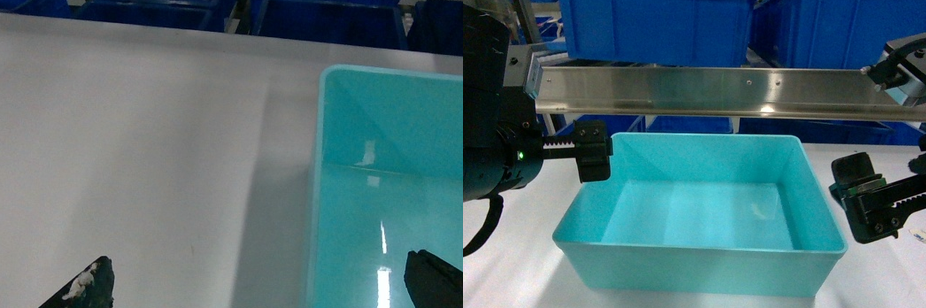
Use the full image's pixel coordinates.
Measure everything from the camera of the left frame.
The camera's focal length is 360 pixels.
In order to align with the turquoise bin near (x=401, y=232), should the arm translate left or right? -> right
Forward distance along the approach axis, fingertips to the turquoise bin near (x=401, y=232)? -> 14.0 centimeters
